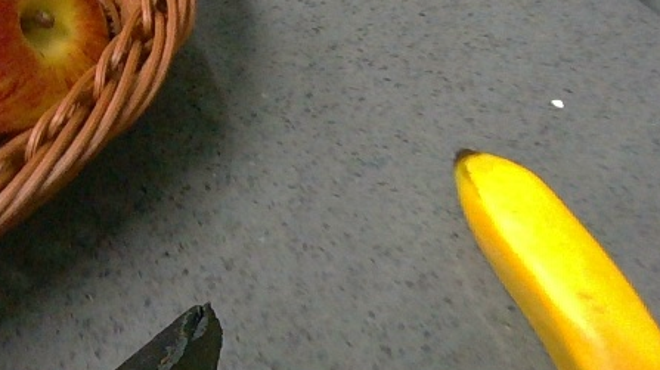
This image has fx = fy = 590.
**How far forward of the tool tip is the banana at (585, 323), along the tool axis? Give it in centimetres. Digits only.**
7.3

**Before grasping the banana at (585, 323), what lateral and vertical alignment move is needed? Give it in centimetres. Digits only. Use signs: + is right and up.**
(5.8, -7.1)

